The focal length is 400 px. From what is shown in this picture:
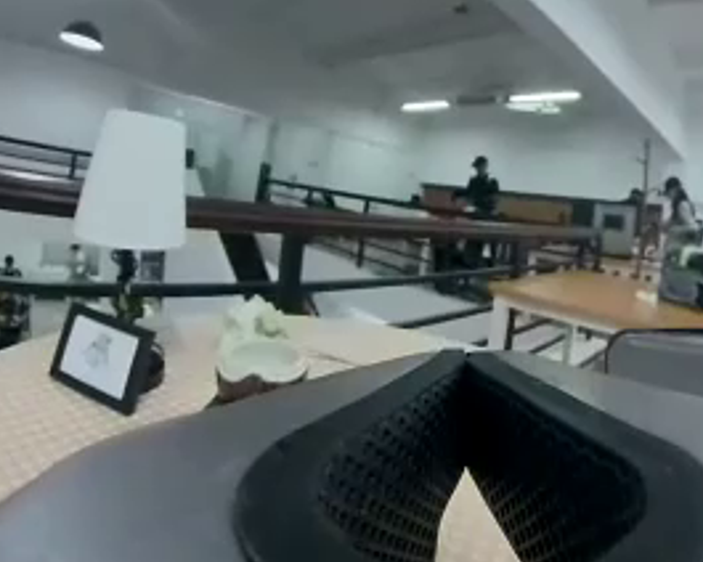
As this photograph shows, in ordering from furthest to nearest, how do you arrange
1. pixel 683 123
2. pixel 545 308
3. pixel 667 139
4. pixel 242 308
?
1. pixel 683 123
2. pixel 667 139
3. pixel 545 308
4. pixel 242 308

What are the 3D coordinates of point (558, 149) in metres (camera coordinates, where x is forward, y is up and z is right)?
(4.840, 1.728, 2.843)

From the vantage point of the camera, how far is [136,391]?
512mm

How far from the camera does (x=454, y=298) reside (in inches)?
163.38

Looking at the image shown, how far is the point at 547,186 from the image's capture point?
4.997 metres

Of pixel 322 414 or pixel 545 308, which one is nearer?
pixel 322 414

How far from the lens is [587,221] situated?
10.119ft

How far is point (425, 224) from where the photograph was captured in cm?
147.5

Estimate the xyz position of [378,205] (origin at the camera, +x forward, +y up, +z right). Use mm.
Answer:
(4756, 884, 299)

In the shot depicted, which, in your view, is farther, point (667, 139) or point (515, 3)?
point (667, 139)

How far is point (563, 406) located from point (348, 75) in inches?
243.87

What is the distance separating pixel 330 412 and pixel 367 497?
0.059 feet

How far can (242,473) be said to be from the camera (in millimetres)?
67

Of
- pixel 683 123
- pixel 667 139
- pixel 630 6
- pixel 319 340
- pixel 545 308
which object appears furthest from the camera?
pixel 683 123

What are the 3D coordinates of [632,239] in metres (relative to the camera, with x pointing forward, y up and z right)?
(2.698, 0.213, 2.195)

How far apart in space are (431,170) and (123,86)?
14.089 feet

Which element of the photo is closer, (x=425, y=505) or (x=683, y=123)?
(x=425, y=505)

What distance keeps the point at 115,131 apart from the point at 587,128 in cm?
564.0

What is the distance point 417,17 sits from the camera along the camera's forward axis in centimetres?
374.7

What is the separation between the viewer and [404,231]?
1.394 meters

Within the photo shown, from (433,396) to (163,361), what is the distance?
0.612m

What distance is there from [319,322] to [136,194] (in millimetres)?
545

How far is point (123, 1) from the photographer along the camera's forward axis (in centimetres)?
385.7
